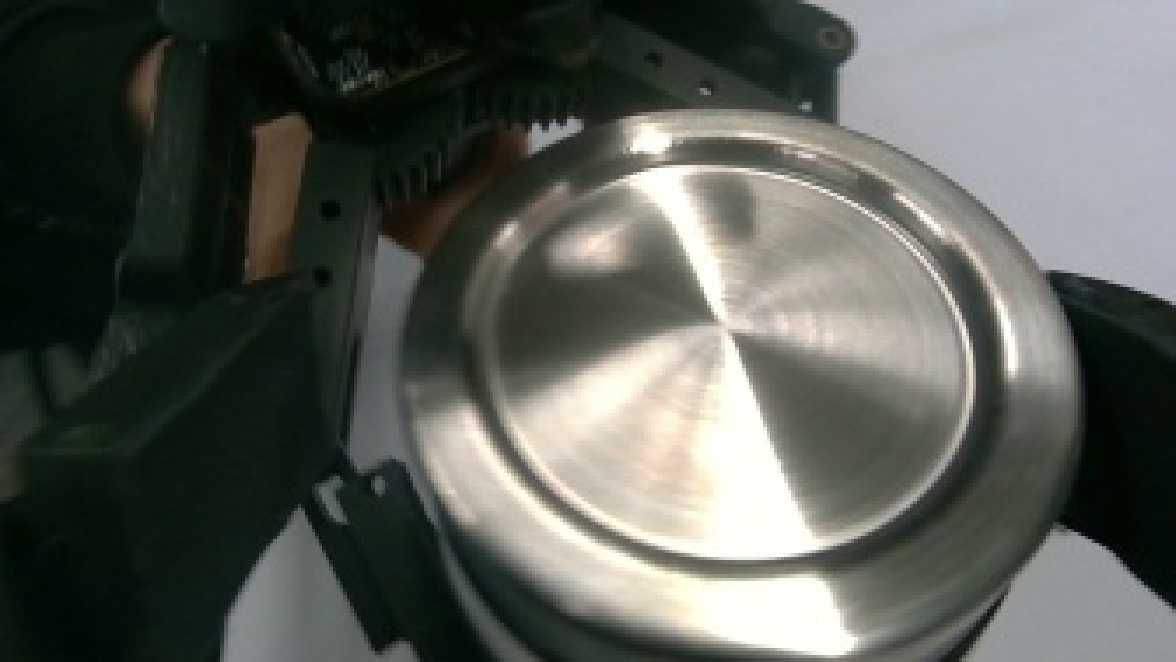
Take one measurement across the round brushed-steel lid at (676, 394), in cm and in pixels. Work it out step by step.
Real size ≈ 6.2 cm
Endpoints: (407, 394), (1076, 394)
Apparent size = 1076 - 407 = 669 px
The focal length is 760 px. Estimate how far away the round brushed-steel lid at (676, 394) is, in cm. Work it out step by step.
Distance from the camera = focal length · real size / apparent size = 760 · 6.2 / 669 = 7.0 cm
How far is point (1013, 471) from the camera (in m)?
0.066
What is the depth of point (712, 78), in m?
0.128
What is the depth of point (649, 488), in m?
0.069
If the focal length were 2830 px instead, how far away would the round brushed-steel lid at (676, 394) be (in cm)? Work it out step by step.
Distance from the camera = focal length · real size / apparent size = 2830 · 6.2 / 669 = 26.2 cm
